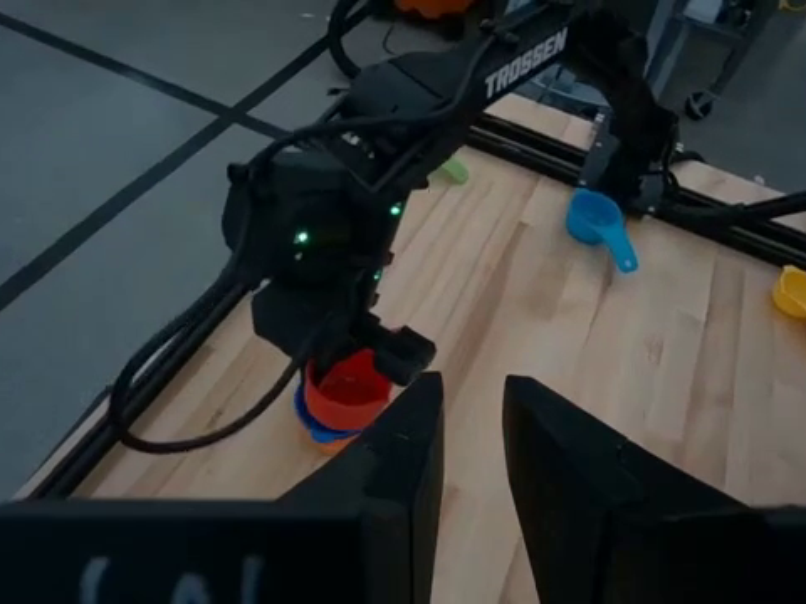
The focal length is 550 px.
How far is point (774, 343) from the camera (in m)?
0.707
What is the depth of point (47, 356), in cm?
147.3
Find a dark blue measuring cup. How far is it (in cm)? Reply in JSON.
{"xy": [593, 215], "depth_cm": 76.0}
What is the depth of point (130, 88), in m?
2.214
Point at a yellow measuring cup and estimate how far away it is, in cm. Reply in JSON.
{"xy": [800, 294], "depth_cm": 72.7}
